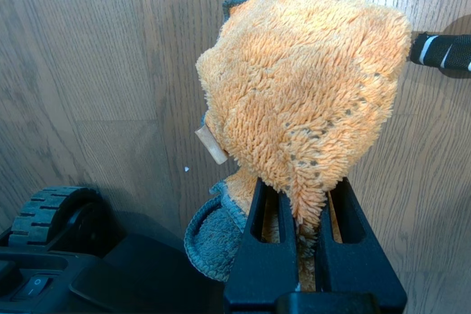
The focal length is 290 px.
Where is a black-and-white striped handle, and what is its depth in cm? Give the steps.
Pixel: (441, 51)
Opposite edges: (448, 68), (450, 35)
Span in pixels = √((450 − 448)² + (68 − 35)²) = 33 px
True span ≈ 3.3 cm
Distance = focal length × true span ÷ span in pixels = 290 × 3.3 ÷ 33 = 29.0 cm
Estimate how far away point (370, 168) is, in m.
0.45
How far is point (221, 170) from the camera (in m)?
0.46
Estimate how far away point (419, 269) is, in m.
0.54
